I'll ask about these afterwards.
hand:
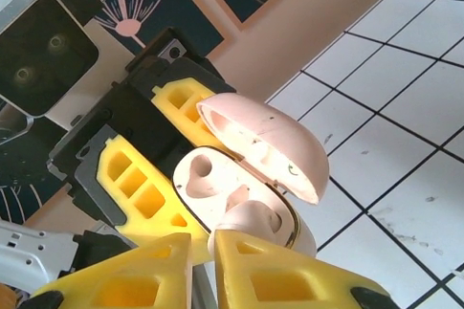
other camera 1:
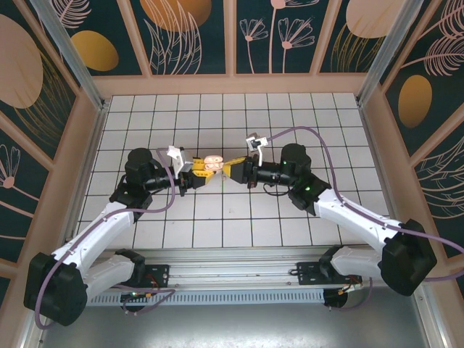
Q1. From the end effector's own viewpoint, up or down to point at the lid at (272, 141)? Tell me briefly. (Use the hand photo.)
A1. Up, in its own frame.

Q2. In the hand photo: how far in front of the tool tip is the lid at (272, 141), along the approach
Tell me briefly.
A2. The lid at (272, 141): 2.3 centimeters.

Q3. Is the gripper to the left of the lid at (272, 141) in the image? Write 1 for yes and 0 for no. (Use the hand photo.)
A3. 1

